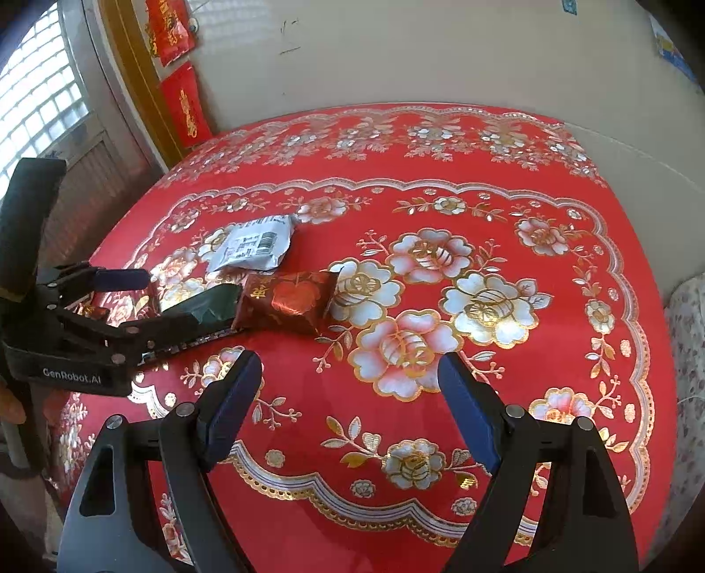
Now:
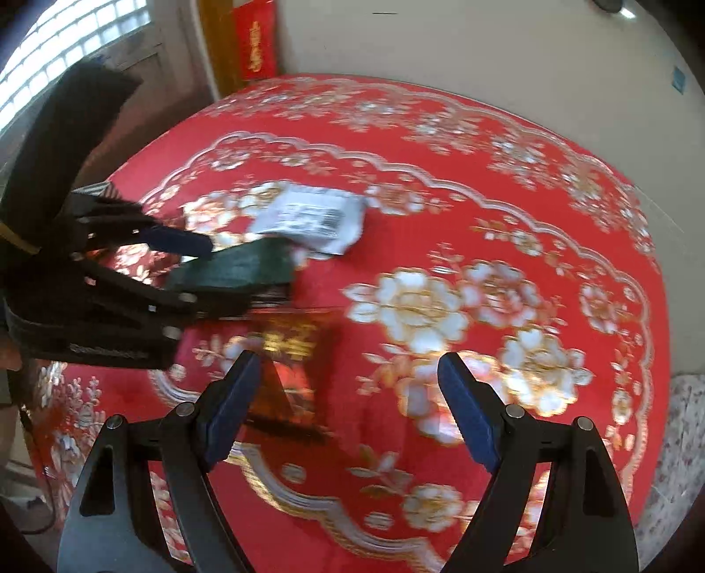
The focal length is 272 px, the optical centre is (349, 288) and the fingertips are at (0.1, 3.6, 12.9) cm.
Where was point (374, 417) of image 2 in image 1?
[335, 390]
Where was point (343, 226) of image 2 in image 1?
[276, 243]
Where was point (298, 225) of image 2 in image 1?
[242, 253]
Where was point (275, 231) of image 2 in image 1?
[226, 265]
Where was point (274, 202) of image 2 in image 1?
[223, 243]
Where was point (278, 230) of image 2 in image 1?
[228, 263]
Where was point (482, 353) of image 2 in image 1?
[422, 308]
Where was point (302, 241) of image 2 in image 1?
[248, 266]
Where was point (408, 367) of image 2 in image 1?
[355, 339]
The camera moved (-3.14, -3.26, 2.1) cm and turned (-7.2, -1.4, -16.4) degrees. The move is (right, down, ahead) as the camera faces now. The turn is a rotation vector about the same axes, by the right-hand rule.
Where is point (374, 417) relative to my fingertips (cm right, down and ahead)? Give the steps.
In image 1: (335, 390)
Lens distortion: too large to triangulate
Estimated depth ≈ 12.9 cm
Right of the camera ≈ 1.3 cm
Down from the camera ≈ 6.7 cm
Offset = (right, down, depth) - fingertips = (1.3, 6.7, 12.9) - (0.1, 3.6, 12.9) = (1.2, 3.1, 0.0) cm
Is that point where the fingertips would close? no
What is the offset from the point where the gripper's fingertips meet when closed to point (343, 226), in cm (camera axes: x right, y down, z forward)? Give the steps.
In image 1: (276, 243)
Lens distortion: small
Without the rotation = (276, 243) rotated by (7.2, 1.4, 16.4) degrees = (302, 189)
Parallax in x = 302 - 343 = -41 px
Pixels from centre = 302 - 349 = -47 px
Depth = (focal length × move right - pixels from centre × move ahead) / parallax = (272 × (-3.14) - (-47) × 2.1) / (-41) = (-854.08 - (-98.7)) / (-41) = -755.38 / (-41) = 18.4 cm
Right of the camera = (x - centre x) × depth / focal length = (343 - 349) × 18.4 / 272 = -0.4 cm
Down from the camera = (y - centre y) × depth / focal length = (226 - 288) × 18.4 / 272 = -4.2 cm
Offset = (right, down, depth) - fingertips = (-0.4, -4.2, 18.4) - (0.1, 3.6, 12.9) = (-0.5, -7.8, 5.5) cm
Is that point where the fingertips would close? no
